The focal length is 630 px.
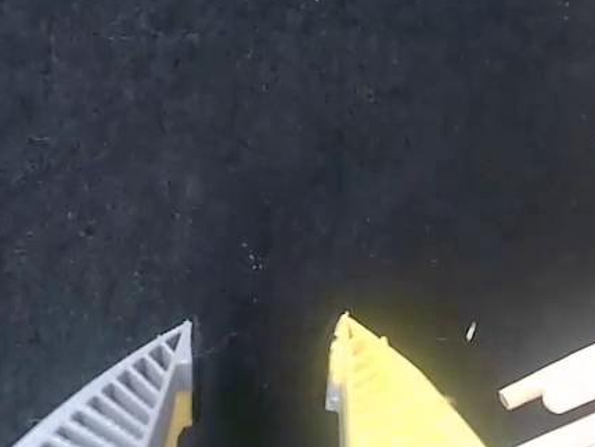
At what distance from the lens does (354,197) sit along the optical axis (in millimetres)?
141

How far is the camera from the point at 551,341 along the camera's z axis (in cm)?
14.0

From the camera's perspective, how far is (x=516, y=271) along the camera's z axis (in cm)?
14.1

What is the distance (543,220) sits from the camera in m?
0.14

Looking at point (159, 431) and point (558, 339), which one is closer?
point (159, 431)

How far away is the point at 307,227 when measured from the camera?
0.14 metres

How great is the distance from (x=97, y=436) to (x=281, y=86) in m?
0.08

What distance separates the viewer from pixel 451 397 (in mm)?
138

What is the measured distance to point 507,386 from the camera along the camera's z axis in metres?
0.14

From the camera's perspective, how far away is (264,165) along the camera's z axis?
0.459ft

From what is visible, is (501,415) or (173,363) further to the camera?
(501,415)

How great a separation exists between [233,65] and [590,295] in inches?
3.68

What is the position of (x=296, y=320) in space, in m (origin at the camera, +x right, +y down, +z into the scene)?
(0.000, 0.021, 0.137)

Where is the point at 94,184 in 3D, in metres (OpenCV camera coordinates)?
(-0.044, -0.008, 0.136)

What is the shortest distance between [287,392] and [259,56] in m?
0.07

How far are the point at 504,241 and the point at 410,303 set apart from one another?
25 mm

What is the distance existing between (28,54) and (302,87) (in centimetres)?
6.1

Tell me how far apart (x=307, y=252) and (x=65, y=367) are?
2.27 inches

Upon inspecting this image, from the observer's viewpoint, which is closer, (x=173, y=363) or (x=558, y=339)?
(x=173, y=363)

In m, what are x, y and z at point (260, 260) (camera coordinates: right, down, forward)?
(-0.008, 0.008, 0.138)

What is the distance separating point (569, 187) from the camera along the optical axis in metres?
0.14
